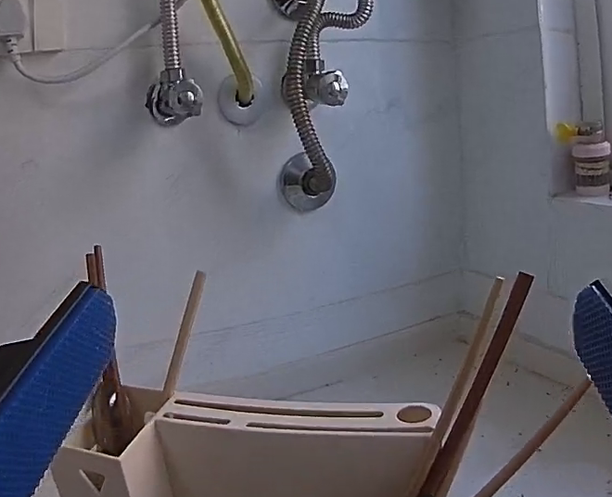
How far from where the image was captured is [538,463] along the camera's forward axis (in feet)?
1.554

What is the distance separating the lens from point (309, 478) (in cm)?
29.4

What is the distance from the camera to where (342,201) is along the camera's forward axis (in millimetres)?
646

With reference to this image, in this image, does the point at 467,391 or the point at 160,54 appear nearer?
the point at 467,391

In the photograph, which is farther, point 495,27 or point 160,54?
point 495,27

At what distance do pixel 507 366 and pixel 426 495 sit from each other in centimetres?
43.8

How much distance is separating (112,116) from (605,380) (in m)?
0.507

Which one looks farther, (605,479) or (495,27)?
(495,27)

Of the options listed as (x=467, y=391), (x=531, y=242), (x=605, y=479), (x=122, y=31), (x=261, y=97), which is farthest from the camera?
(x=531, y=242)

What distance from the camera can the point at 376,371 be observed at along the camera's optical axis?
699 millimetres

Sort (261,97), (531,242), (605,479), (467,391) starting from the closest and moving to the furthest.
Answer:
1. (467,391)
2. (605,479)
3. (261,97)
4. (531,242)

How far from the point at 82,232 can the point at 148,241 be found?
0.068 m

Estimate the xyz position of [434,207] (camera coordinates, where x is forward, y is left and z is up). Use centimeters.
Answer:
(70.6, -16.1, 5.0)

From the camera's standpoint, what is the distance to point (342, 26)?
548 mm

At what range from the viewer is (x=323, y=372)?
67.4 cm

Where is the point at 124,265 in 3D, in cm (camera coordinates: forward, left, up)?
(55.3, 18.1, -2.2)

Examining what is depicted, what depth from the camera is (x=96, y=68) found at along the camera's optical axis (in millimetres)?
484

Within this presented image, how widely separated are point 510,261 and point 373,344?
0.644 ft

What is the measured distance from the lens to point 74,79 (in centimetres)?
49.1

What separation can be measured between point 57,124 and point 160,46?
0.417 ft

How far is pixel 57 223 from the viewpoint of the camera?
515 mm

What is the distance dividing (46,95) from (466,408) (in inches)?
17.47

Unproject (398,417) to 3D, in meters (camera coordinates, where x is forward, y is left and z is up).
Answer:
(0.298, -0.048, -0.093)
